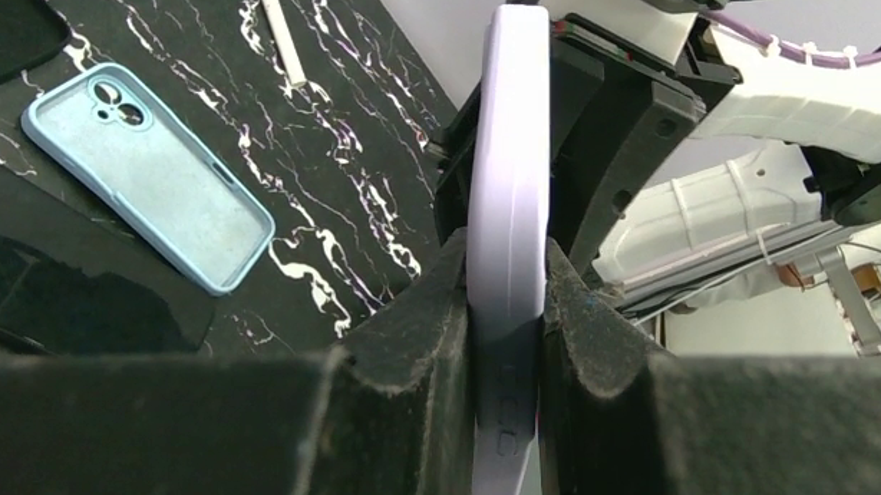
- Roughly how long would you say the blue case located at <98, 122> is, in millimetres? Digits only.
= 154
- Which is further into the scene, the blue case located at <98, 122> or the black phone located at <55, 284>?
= blue case
